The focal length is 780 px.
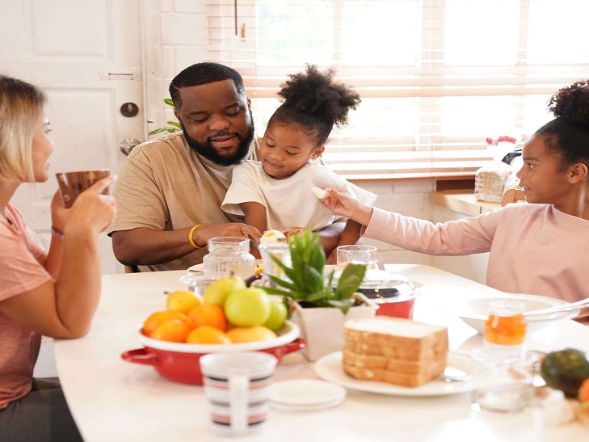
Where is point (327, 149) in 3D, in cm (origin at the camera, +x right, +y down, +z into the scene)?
(16, -34, 374)

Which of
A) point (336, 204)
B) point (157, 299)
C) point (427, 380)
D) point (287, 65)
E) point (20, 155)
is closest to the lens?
point (427, 380)

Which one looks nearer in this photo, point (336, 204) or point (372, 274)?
point (372, 274)

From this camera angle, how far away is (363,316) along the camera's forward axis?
136cm

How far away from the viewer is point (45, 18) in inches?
135

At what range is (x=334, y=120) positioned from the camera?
8.50 feet

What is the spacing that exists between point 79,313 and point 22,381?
0.22m

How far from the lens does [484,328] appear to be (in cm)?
145

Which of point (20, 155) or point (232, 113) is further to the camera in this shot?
point (232, 113)

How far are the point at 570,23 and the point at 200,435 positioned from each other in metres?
3.45

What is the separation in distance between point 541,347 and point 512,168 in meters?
2.18

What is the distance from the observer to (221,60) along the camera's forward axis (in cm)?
351

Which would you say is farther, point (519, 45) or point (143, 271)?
point (519, 45)

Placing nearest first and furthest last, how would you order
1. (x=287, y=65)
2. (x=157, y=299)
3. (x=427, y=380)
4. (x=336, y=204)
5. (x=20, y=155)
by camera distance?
(x=427, y=380) < (x=20, y=155) < (x=157, y=299) < (x=336, y=204) < (x=287, y=65)

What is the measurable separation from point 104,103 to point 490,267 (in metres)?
2.06

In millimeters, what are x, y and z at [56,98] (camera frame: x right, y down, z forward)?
(-1060, -548, 3500)

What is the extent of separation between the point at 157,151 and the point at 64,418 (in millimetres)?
1165

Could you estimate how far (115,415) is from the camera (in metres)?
1.16

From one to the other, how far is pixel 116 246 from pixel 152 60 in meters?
1.28

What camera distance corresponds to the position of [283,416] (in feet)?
3.78

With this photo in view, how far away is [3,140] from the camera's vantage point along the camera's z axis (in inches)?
60.9

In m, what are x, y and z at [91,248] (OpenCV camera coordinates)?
(-0.40, 0.05, 1.56)

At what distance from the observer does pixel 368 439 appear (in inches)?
42.4
